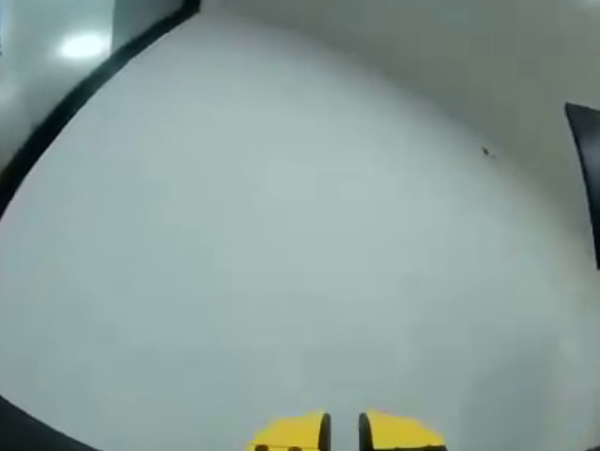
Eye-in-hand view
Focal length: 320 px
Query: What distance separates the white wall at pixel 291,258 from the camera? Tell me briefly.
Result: The white wall at pixel 291,258 has a depth from the camera of 0.77 meters.
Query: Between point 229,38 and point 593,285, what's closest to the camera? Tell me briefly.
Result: For point 229,38 versus point 593,285, closer to the camera is point 229,38.
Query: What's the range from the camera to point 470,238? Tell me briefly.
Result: Point 470,238 lies at roughly 1.06 meters from the camera.
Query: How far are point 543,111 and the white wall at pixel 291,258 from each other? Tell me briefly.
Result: The white wall at pixel 291,258 lies at a distance from point 543,111 of about 1.57 meters.
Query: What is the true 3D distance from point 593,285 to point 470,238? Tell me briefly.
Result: The Euclidean distance from point 593,285 to point 470,238 measures 1.38 meters.
